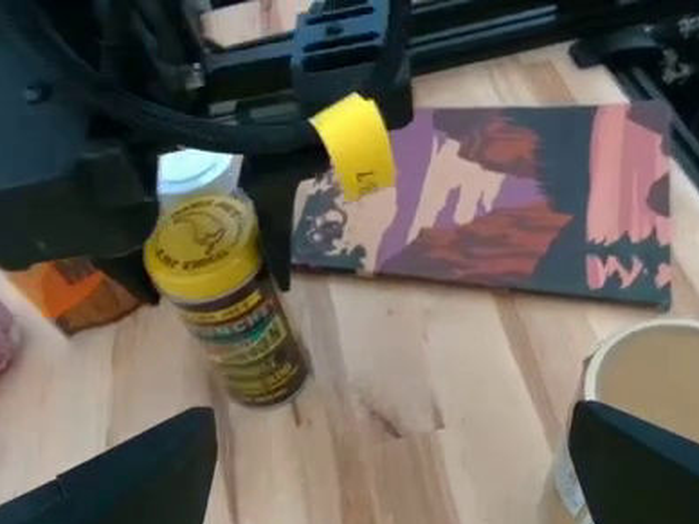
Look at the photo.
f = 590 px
Q1. vertical offset of the yellow lid located at column 202, row 252 from the tool axis in the tool frame?
A1. Just 0.6 centimeters up.

Q2. How far laterally do the gripper fingers have to travel to be aligned with the yellow lid located at column 202, row 252?
A2. I'd say 6.7 centimeters left.

Q3. What is the distance between the camera and the yellow lid located at column 202, row 252?
A3. 22.6 centimeters.

